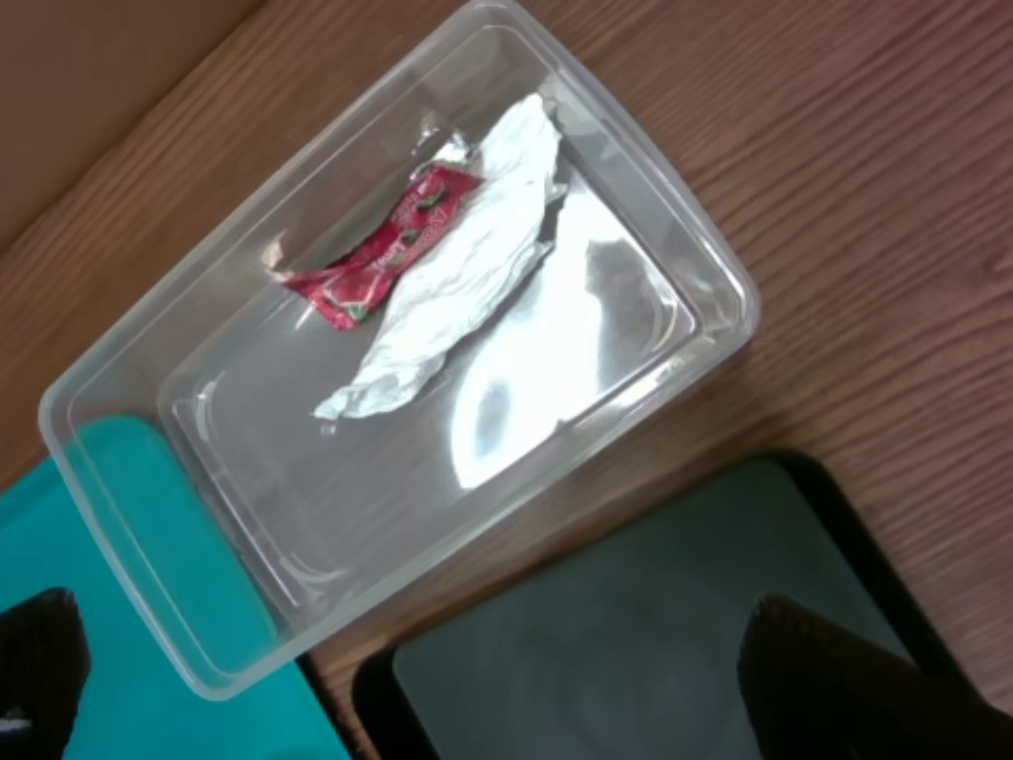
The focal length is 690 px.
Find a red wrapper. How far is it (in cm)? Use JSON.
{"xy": [347, 288], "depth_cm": 38.7}
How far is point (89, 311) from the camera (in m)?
0.484
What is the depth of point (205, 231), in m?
0.457
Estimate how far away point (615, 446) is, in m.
0.376
